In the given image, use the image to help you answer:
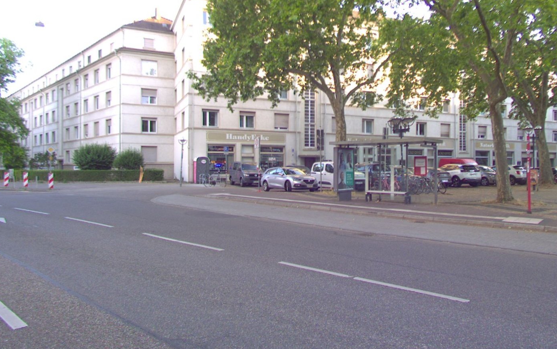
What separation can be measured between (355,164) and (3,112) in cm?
4688

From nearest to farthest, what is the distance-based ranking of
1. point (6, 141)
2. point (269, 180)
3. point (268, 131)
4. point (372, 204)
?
point (372, 204) < point (269, 180) < point (268, 131) < point (6, 141)

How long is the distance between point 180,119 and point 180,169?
4825mm

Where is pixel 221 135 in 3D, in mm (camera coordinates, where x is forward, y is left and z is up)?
(37143, 5234, 3541)

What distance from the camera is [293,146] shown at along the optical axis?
3989 cm

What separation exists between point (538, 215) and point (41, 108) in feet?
235

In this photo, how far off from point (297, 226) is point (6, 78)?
52.1 m

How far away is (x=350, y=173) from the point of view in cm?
1729

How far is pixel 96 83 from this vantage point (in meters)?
48.6

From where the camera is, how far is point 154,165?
43.6 m

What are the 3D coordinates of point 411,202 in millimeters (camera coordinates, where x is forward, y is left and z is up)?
(15711, -5357, -1063)

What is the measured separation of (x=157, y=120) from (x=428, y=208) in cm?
3556

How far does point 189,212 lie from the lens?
1474cm

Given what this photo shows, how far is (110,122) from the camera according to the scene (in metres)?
44.6

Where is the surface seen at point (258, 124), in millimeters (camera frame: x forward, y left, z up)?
(38503, 1890, 4709)

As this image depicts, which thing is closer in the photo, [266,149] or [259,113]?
[259,113]

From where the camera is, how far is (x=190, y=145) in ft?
119

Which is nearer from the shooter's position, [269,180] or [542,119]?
[269,180]

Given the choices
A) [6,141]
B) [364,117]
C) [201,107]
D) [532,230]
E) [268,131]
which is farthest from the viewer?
[6,141]

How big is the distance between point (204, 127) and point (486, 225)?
2918 centimetres

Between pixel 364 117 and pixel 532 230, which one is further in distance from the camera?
pixel 364 117

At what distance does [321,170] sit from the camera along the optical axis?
69.2ft

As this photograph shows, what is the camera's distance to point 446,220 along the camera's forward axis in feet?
38.8
